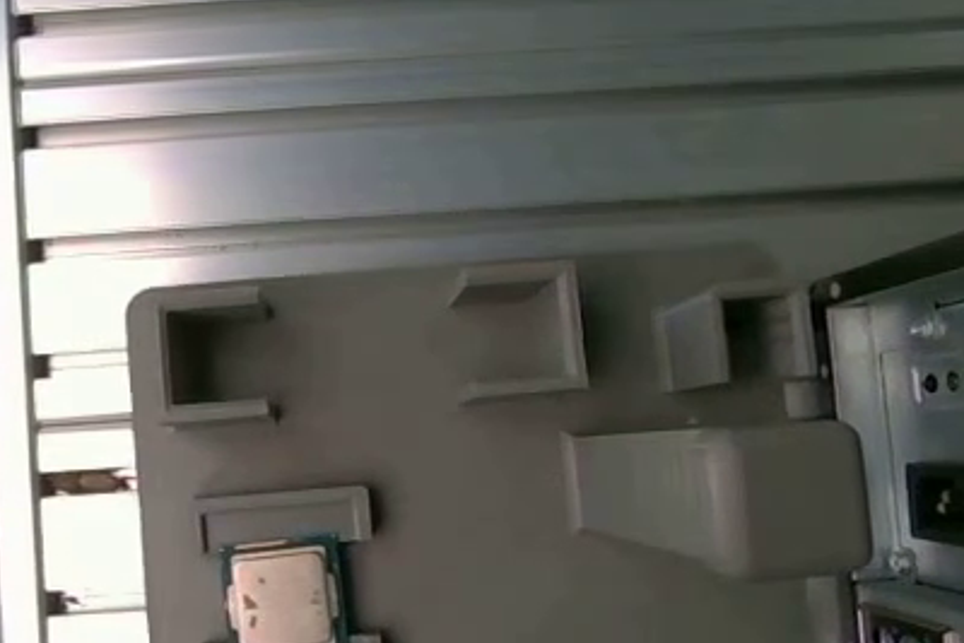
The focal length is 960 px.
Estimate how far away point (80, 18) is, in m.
0.332
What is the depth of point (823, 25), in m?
0.335
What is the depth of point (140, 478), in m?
0.315
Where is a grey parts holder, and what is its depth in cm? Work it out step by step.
Location: (762, 504)
Edge pixels: (713, 429), (721, 573)
Size in pixels = sqrt((721 - 713)**2 + (573 - 429)**2) = 144 px
Real size ~ 2.8 cm
Distance from the camera = focal length * real size / size in pixels = 960 * 2.8 / 144 = 18.7 cm
